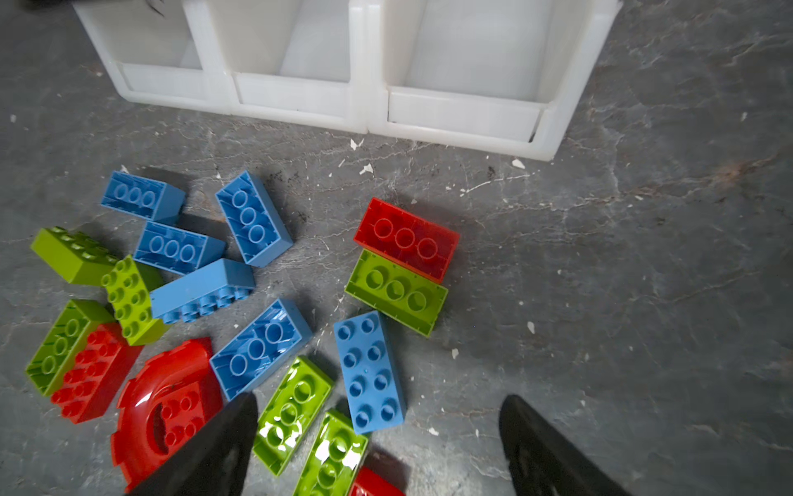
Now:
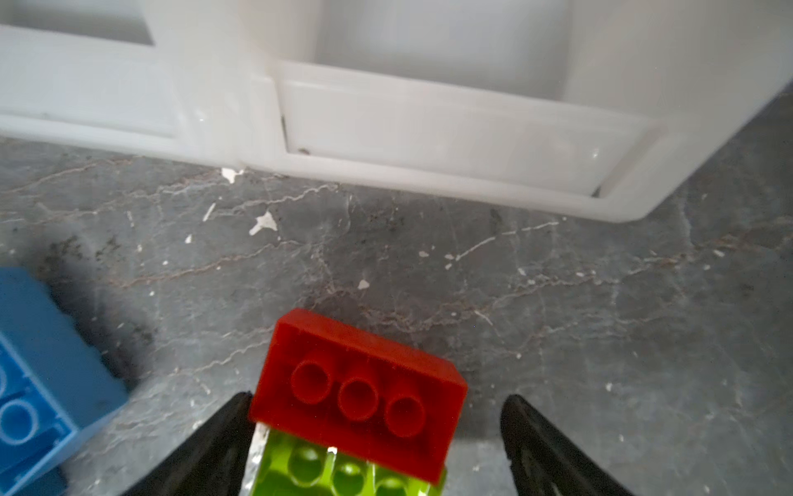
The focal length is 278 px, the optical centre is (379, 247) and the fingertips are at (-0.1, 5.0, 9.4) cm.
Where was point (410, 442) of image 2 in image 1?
[429, 265]
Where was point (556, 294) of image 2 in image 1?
[525, 214]
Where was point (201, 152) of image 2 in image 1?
[352, 123]
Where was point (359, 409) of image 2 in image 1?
[405, 243]
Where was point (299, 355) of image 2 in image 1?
[379, 215]
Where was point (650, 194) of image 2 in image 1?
[552, 138]
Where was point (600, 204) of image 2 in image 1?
[532, 146]
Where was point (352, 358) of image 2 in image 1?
[403, 218]
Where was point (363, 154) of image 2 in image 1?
[419, 123]
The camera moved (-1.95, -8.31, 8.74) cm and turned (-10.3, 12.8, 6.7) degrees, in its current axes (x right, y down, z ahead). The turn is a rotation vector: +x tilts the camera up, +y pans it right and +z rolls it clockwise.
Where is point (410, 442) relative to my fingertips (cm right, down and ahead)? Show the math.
Match in image 1: (429, 265)
Lens distortion: small
With the camera's turn undone = (429, 265) rotated by (10.3, -12.8, -6.7) degrees = (365, 213)
Parallax in y = 213 - 442 = -229 px
Pixels from centre = 213 - 247 = -34 px
Depth = (focal length × move down - pixels from centre × move ahead) / parallax = (278 × (-8.31) - (-34) × 8.74) / (-229) = (-2310.18 - (-297.16)) / (-229) = -2013.02 / (-229) = 8.8 cm
Right of the camera ≈ 1.0 cm
Down from the camera ≈ 5.8 cm
Offset = (right, down, depth) - fingertips = (1.0, 5.8, 8.8) - (-0.1, 5.0, 9.4) = (1.1, 0.8, -0.6) cm
Between the fingers? yes
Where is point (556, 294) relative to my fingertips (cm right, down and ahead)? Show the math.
Match in image 1: (525, 214)
Lens distortion: small
With the camera's turn undone = (525, 214) rotated by (10.3, -12.8, -6.7) degrees = (450, 154)
Parallax in y = 154 - 294 = -140 px
Pixels from centre = 154 - 247 = -93 px
Depth = (focal length × move down - pixels from centre × move ahead) / parallax = (278 × (-8.31) - (-93) × 8.74) / (-140) = (-2310.18 - (-812.82)) / (-140) = -1497.36 / (-140) = 10.7 cm
Right of the camera = (x - centre x) × depth / focal length = (556 - 379) × 10.7 / 278 = 6.8 cm
Down from the camera = (y - centre y) × depth / focal length = (294 - 247) × 10.7 / 278 = 1.8 cm
Offset = (right, down, depth) - fingertips = (6.8, 1.8, 10.7) - (-0.1, 5.0, 9.4) = (6.9, -3.2, 1.3) cm
Between the fingers? no
